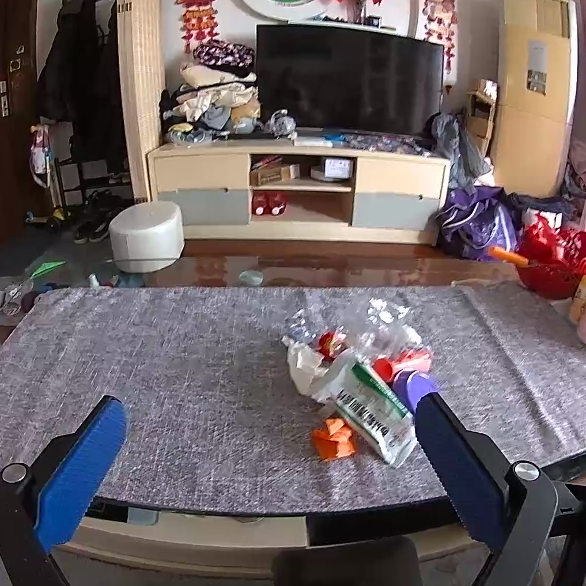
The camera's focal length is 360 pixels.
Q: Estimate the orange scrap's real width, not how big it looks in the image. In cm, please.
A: 4.3 centimetres
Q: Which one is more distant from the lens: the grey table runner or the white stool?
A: The white stool
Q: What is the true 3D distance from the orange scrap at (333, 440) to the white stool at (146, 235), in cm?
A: 118.4 centimetres
